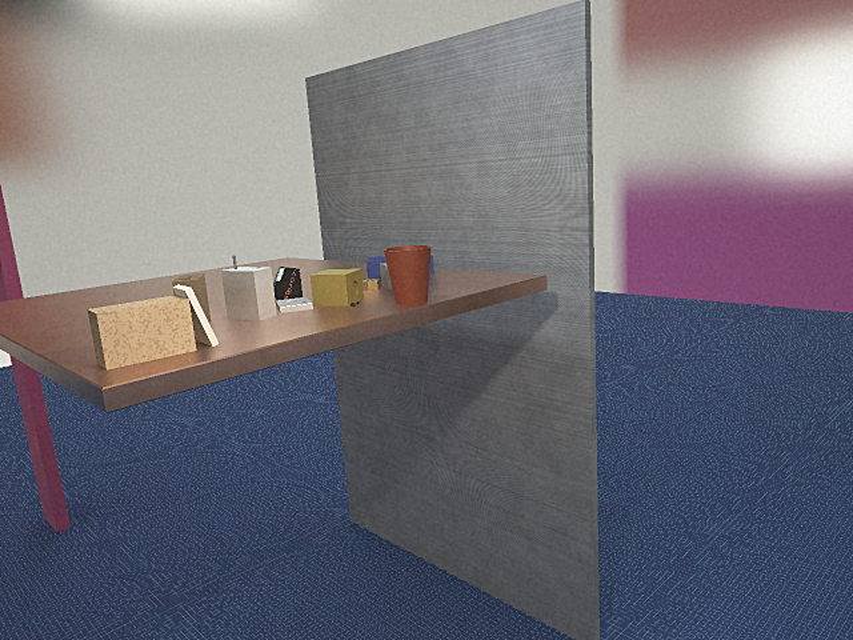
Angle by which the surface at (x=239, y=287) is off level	90°
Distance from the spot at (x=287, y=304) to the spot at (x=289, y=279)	130 mm
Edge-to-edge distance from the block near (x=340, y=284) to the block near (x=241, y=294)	78 mm
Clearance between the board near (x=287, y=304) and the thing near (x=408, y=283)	134 mm
